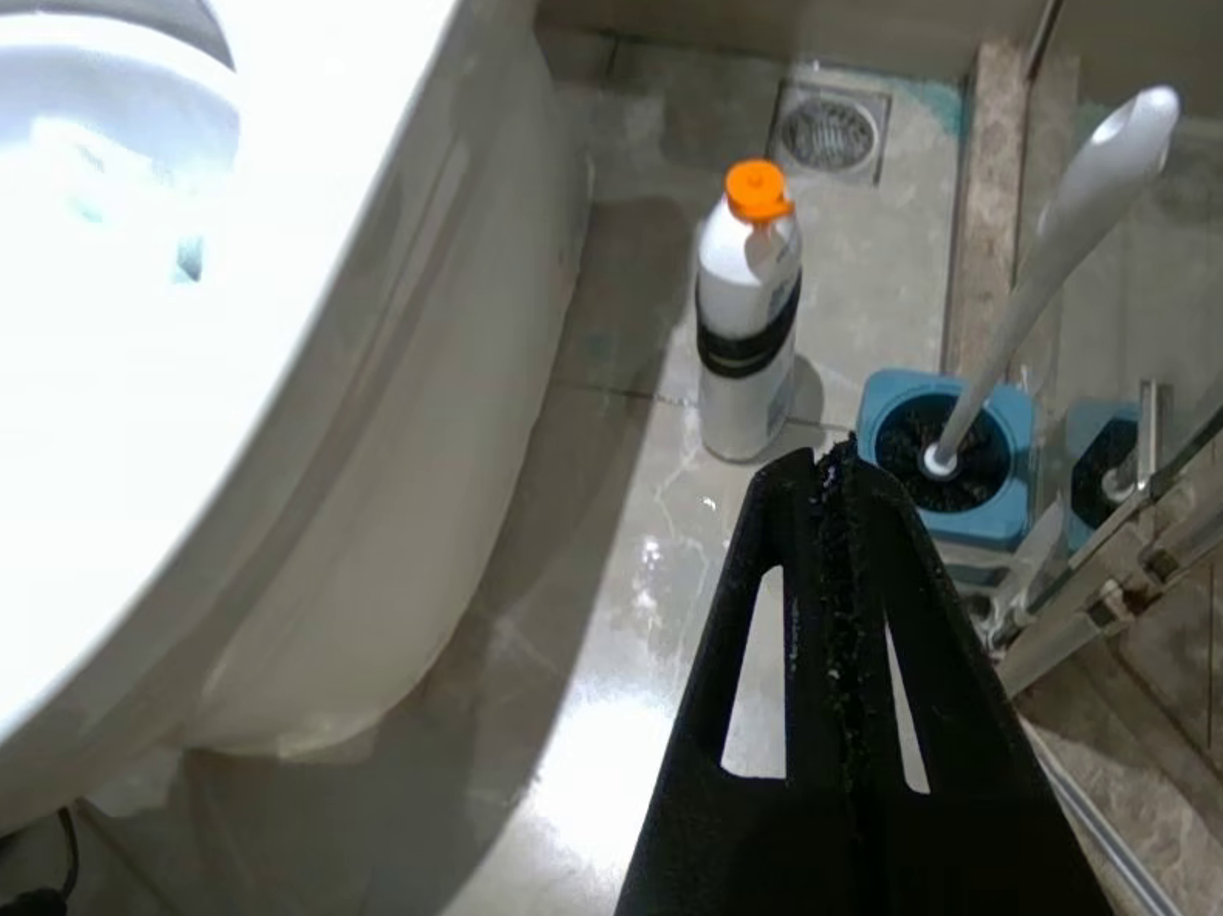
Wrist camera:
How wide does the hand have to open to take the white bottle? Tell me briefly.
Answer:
roughly 64mm
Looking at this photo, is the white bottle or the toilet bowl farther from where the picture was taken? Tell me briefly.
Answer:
The white bottle is more distant.
